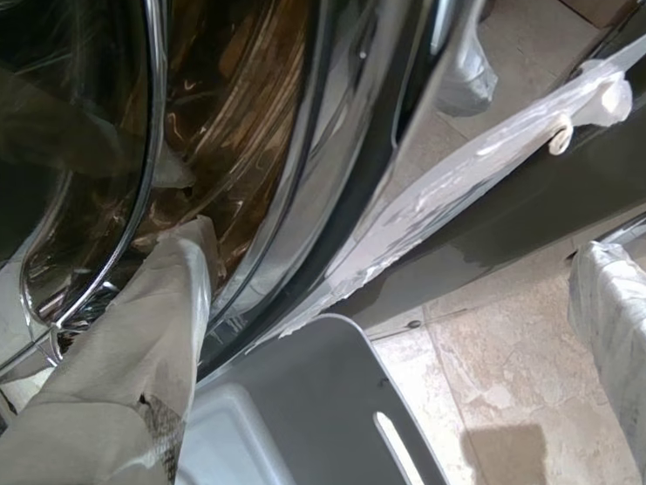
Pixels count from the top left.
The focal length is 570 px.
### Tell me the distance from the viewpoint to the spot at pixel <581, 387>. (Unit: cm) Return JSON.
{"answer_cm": 82.5}

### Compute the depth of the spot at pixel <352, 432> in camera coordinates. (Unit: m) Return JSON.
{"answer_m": 0.453}

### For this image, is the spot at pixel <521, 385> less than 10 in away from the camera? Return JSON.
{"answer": false}

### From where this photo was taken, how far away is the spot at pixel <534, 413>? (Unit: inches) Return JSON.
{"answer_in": 30.5}

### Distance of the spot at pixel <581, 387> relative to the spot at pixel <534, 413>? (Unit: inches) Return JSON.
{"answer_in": 4.2}

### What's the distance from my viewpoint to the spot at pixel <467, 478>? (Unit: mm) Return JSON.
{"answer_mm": 701}

